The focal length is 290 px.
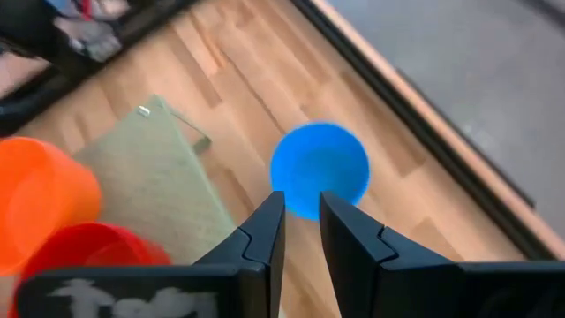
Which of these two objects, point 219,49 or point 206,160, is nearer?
point 206,160

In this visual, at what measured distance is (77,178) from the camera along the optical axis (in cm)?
25.9

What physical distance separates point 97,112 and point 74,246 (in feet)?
1.080

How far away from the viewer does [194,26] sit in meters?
0.506

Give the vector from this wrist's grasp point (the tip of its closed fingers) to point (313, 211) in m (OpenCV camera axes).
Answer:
(0.032, 0.050, 0.258)

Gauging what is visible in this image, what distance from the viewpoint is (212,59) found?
479 millimetres

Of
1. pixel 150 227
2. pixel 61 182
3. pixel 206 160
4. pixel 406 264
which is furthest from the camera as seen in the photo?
pixel 206 160

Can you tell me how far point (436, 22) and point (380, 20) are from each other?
25.6cm

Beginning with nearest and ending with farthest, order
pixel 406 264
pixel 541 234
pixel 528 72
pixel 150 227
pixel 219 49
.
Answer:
pixel 406 264
pixel 150 227
pixel 541 234
pixel 219 49
pixel 528 72

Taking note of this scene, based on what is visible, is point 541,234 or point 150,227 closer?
point 150,227

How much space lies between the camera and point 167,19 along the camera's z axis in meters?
0.518

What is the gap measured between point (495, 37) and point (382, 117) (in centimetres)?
128.5

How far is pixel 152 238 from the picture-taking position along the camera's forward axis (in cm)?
27.2

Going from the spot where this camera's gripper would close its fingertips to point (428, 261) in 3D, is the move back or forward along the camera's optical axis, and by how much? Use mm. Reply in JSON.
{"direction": "back", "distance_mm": 51}

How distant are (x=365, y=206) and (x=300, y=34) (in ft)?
0.931

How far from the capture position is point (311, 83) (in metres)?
0.432

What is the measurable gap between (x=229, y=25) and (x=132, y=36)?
17.8 cm

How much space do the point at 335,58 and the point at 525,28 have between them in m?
1.353

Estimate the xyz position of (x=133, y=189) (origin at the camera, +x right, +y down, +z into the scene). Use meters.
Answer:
(-0.148, 0.032, 0.289)

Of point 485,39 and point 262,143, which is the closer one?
point 262,143

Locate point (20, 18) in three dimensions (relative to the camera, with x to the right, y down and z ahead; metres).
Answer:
(-0.357, -0.192, 0.392)

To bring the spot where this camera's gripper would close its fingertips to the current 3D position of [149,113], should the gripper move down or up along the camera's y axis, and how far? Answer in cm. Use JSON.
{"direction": "up", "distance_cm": 6.6}

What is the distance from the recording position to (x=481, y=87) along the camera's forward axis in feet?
4.001

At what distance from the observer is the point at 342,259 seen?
0.265ft

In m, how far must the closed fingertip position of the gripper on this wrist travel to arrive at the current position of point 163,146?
0.229

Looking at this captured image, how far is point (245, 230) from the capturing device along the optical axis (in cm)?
7.3

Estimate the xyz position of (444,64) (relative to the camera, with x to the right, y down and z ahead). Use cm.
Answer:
(73.2, -41.6, 127.7)
